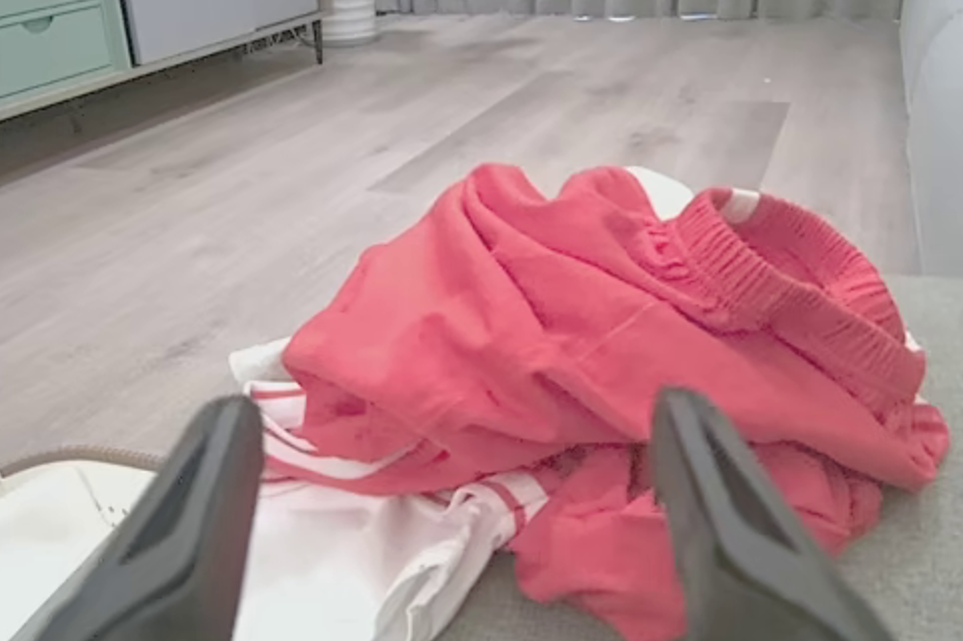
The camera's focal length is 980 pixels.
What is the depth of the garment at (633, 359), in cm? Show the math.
Physical size ≈ 13.7 cm
Endpoints: (526, 591), (713, 190)
Size in the image = √((713 - 526)² + (591 - 190)²) = 442 px
Distance from the camera = focal length × physical size / size in the image = 980 × 13.7 / 442 = 30.4 cm
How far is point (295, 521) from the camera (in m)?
0.329
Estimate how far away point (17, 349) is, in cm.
136.0
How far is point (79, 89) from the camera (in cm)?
221.7
